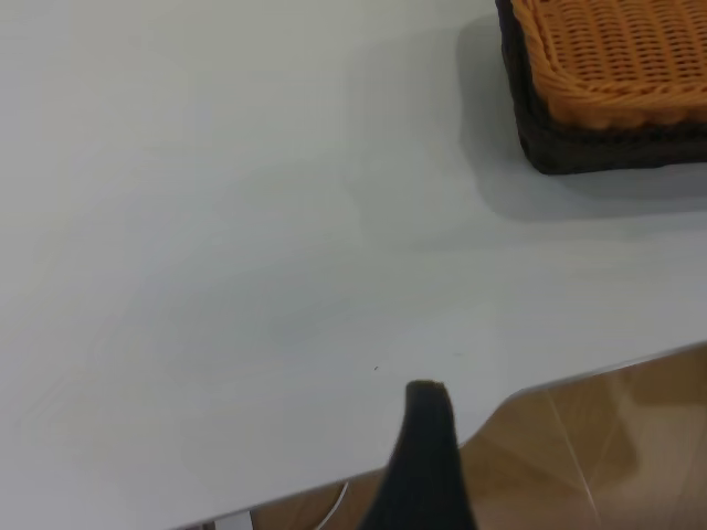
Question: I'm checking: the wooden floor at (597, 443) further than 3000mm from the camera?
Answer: nope

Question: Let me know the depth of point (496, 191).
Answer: 52.8cm

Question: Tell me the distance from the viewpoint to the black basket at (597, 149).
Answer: 45.1cm

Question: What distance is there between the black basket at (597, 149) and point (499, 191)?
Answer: 9.3cm

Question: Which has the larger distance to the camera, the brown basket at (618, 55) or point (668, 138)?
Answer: the brown basket at (618, 55)

